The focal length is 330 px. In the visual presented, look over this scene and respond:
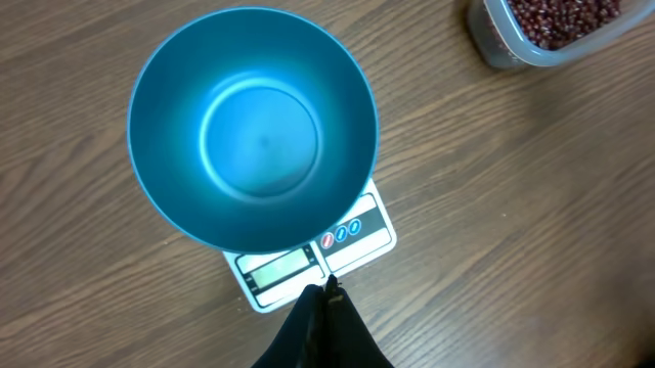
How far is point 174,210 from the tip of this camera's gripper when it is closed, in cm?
16.8

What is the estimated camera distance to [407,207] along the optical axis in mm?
340

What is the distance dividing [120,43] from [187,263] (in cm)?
21.6

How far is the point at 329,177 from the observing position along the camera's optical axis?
276 millimetres

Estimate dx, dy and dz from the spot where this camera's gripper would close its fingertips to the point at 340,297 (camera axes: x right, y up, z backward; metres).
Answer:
(0.004, 0.006, 0.012)

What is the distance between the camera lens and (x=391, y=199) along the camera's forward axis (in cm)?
33.8

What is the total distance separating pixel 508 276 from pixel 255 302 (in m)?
0.264

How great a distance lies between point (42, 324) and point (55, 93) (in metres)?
0.211

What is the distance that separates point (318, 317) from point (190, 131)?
0.229m

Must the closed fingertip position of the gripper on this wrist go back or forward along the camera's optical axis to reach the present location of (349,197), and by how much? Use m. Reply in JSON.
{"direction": "forward", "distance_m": 0.143}

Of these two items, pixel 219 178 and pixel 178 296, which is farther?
pixel 178 296

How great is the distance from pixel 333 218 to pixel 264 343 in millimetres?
171

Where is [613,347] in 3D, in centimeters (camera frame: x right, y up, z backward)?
(31.8, -18.1, -36.8)

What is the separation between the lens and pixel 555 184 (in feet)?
1.181

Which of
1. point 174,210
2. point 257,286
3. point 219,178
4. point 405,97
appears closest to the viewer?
point 174,210

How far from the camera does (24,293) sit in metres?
0.298

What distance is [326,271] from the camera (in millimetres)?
315

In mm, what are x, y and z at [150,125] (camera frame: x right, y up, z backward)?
(-124, 42, -231)

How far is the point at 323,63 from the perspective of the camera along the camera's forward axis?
0.251m

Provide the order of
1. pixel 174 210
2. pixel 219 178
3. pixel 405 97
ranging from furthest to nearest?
pixel 405 97, pixel 219 178, pixel 174 210

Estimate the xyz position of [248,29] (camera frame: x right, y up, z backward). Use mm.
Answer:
(-57, 110, -235)

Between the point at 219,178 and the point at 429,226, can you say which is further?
the point at 429,226

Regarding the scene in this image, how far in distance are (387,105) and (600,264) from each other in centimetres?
29.7

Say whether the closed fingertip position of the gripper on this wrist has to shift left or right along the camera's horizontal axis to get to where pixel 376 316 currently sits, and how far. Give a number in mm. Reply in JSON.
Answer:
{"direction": "right", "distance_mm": 49}

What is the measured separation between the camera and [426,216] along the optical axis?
1.124 feet

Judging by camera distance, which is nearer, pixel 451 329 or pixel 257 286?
pixel 257 286

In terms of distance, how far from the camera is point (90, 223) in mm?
305
